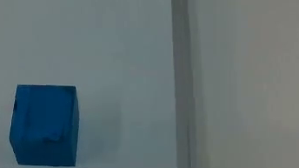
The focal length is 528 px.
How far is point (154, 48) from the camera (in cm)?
50.5
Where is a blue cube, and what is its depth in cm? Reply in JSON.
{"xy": [44, 123], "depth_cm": 41.3}
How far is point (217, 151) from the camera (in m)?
0.450
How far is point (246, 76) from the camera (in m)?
0.486
